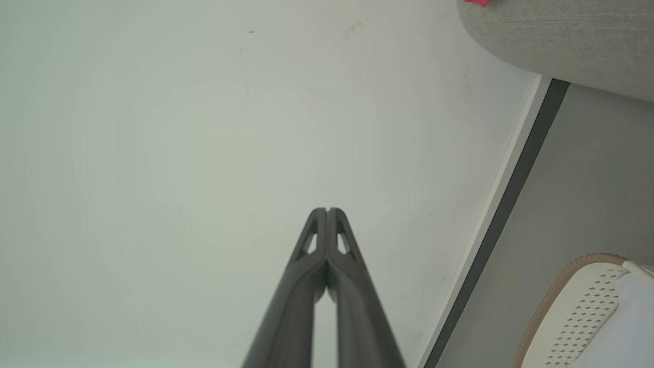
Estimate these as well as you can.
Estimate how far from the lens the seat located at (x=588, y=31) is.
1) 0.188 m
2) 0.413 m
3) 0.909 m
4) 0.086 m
1
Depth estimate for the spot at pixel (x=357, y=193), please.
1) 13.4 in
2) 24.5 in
2
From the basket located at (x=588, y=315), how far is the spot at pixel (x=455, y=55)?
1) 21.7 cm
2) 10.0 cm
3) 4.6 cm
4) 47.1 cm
4
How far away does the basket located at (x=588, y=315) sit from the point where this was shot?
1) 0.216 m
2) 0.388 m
2
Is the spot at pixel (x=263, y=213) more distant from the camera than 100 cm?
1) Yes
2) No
2
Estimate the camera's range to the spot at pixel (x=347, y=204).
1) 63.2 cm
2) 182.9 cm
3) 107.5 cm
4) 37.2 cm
1
